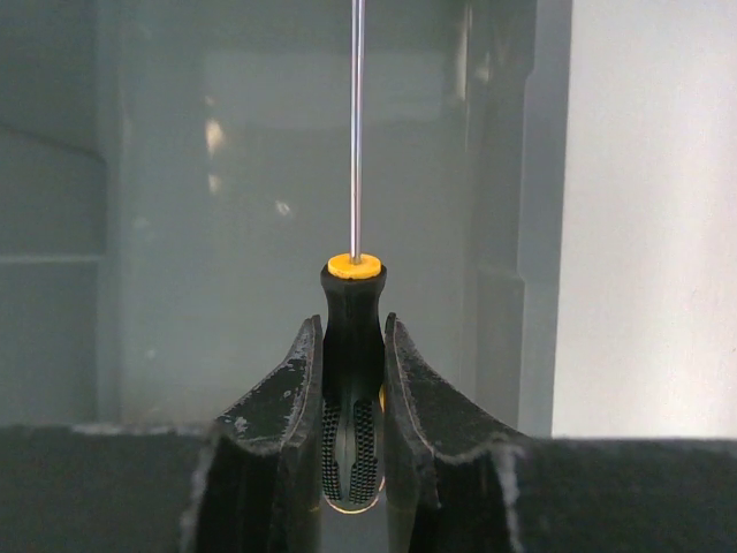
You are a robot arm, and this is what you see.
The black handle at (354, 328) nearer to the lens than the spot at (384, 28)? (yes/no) yes
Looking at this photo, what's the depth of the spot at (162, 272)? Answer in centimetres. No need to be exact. 36
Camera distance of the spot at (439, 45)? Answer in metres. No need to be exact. 0.33
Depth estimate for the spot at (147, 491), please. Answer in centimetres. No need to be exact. 3
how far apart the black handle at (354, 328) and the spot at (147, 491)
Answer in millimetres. 99
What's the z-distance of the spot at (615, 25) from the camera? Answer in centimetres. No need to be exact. 32
